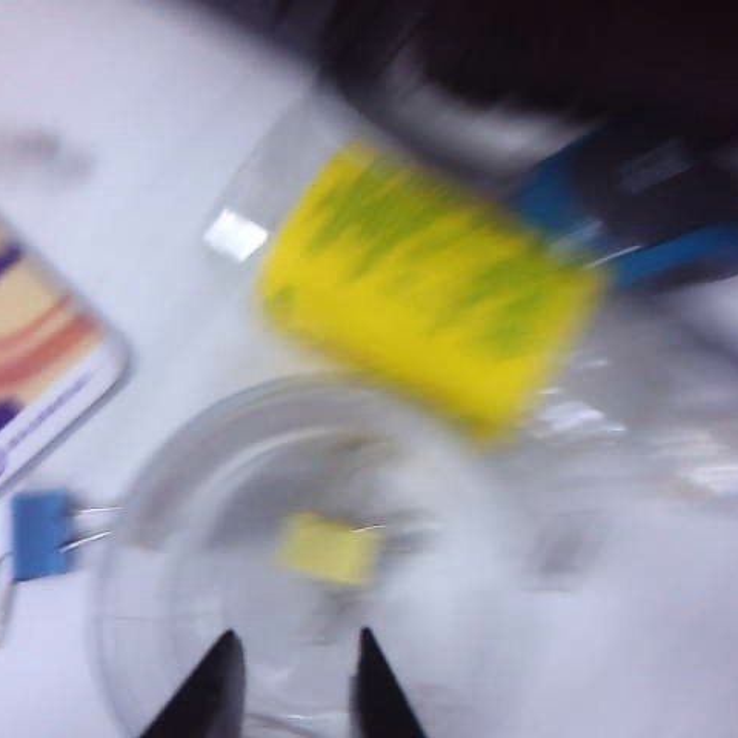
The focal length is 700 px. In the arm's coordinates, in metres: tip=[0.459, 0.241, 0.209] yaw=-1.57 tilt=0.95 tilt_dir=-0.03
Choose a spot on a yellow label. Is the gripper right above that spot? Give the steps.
Yellow label: at (397, 269)
Going straight down, the gripper lands at: (324, 653)
Gap right in the image ~ 0.016 m
Gap up in the image ~ 0.094 m
Image right, in the arm's axes = (cos(yaw), sin(yaw)) = (cos(-1.57), sin(-1.57)) = (0.001, -1.000)
Image up, in the arm's axes = (-sin(yaw), cos(yaw)) = (1.000, 0.001)
Move = gap right * image right + gap up * image up = 0.016 * (0.001, -1.000) + 0.094 * (1.000, 0.001) = (0.094, -0.016) m
Goal = tip + move = (0.459, 0.241) + (0.094, -0.016) = (0.553, 0.225) m
Length of the move = sqrt(0.094**2 + (-0.016)**2) = 0.095 m
Lined up (within 0.02 m)? 0.095 >= 0.02, so no
